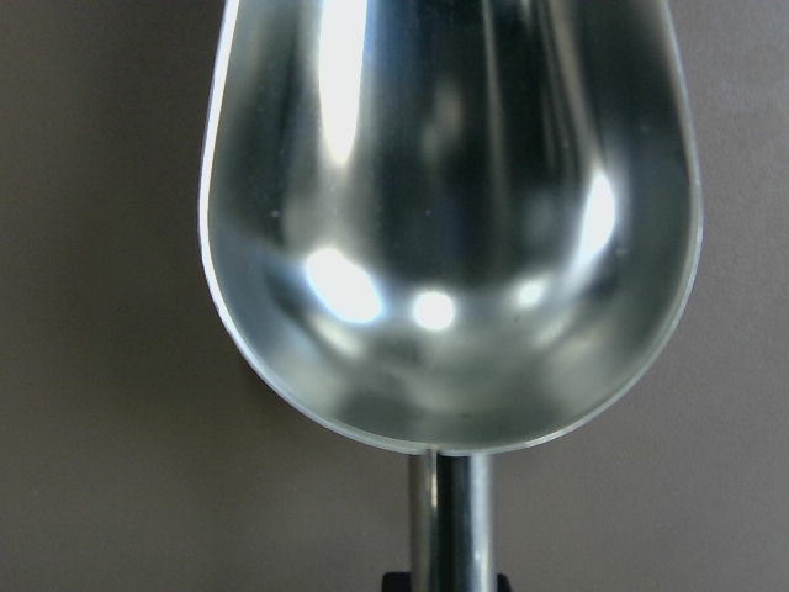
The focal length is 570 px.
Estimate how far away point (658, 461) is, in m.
0.173
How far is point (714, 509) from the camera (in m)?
0.177
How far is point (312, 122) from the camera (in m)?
0.128
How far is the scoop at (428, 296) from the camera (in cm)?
12.8
